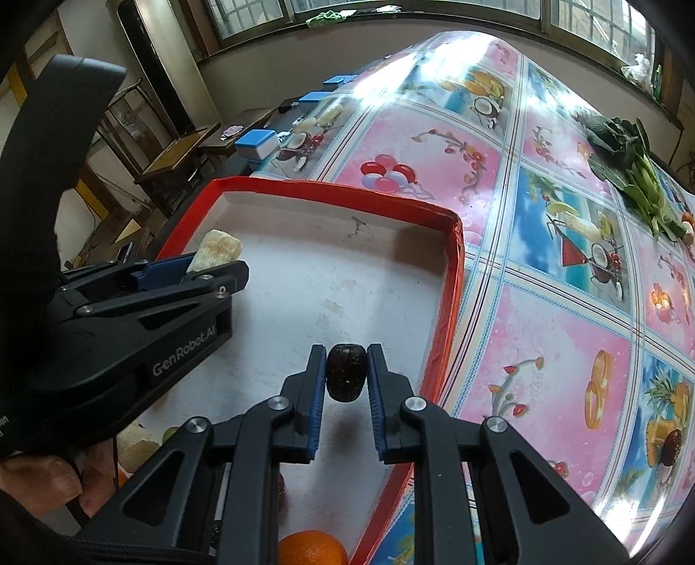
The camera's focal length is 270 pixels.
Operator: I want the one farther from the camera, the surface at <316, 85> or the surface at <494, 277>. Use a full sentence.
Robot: Comparing the surface at <316, 85> with the surface at <494, 277>, the object at greater depth is the surface at <316, 85>.
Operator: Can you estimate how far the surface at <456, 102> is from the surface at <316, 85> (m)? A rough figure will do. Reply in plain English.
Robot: Straight-line distance, the surface at <316, 85> to the surface at <456, 102>: 1.27 metres.
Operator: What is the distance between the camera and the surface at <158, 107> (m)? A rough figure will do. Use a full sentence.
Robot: The estimated depth of the surface at <158, 107> from the camera is 1.02 metres.
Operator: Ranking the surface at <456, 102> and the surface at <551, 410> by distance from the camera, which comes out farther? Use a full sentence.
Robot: Of the pair the surface at <456, 102> and the surface at <551, 410>, the one farther out is the surface at <456, 102>.
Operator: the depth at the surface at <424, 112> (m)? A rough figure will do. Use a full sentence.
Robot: From the look of it, the surface at <424, 112> is 0.22 metres from the camera.
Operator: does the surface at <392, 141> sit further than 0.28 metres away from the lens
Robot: no
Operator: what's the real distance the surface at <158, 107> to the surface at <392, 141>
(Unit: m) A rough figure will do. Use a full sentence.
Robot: The surface at <158, 107> and the surface at <392, 141> sit about 1.69 metres from each other.
